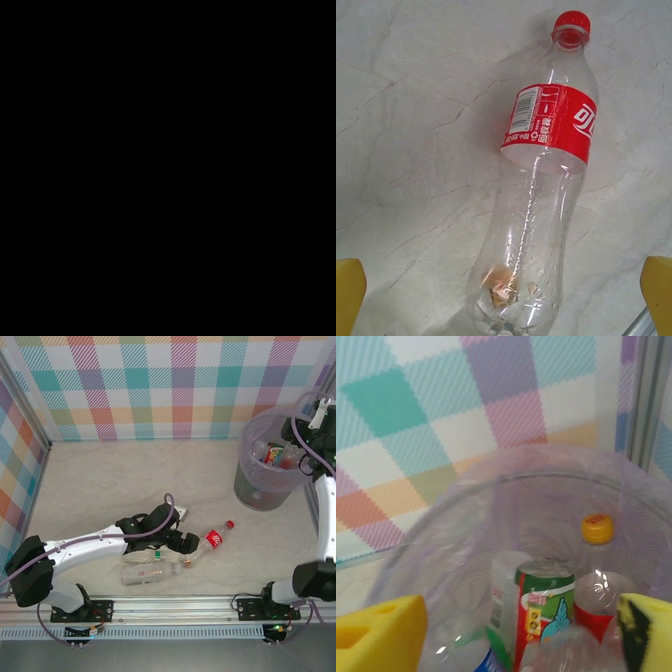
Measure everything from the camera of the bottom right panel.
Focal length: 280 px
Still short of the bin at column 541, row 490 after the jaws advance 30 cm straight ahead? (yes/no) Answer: No
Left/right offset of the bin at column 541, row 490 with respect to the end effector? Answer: 2.2 cm right
